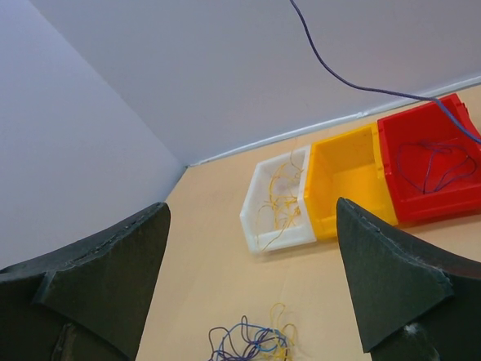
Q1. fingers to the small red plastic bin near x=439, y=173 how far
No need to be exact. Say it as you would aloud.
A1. forty-two centimetres

